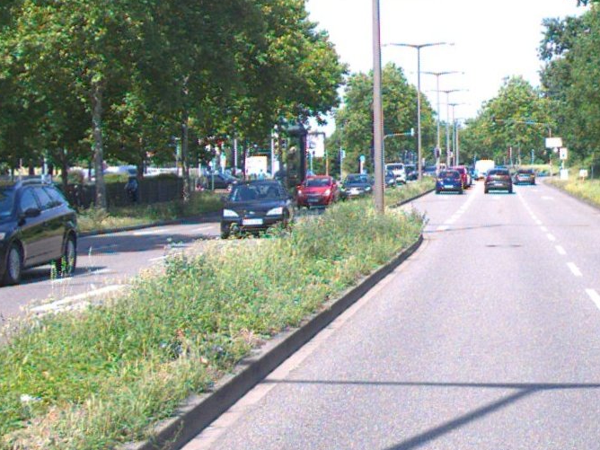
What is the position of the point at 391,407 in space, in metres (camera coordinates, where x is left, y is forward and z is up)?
(-0.61, 9.83, -1.17)

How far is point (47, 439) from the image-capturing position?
23.3 ft

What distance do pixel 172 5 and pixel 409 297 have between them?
3824 cm

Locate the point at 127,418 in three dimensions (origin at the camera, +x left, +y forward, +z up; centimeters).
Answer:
(88, 787, -96)

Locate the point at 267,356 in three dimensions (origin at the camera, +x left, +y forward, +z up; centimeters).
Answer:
(24, 1147, -96)

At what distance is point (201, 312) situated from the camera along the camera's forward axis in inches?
460

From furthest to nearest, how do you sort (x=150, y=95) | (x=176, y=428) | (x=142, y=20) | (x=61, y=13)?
(x=150, y=95)
(x=61, y=13)
(x=142, y=20)
(x=176, y=428)

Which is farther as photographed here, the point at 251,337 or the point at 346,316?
the point at 346,316

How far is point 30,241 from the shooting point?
77.1 feet

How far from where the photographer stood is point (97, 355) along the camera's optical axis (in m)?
10.3

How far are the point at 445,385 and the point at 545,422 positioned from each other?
72.1 inches

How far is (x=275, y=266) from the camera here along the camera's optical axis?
1680cm

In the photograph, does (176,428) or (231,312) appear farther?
(231,312)

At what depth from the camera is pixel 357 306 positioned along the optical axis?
1742 cm

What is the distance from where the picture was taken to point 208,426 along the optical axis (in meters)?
9.01

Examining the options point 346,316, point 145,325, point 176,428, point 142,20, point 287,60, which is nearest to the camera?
point 176,428

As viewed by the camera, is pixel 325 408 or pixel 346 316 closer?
pixel 325 408

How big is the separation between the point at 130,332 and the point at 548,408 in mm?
3727

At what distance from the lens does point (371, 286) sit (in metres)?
19.7

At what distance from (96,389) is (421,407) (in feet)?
7.13

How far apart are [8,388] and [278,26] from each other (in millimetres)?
60505

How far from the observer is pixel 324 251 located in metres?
21.9

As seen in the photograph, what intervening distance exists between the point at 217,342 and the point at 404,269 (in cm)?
1310
